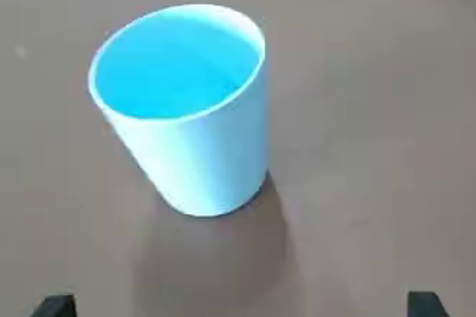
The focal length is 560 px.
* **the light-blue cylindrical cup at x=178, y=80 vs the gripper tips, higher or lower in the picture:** higher
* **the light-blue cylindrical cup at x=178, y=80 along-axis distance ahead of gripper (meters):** 0.135
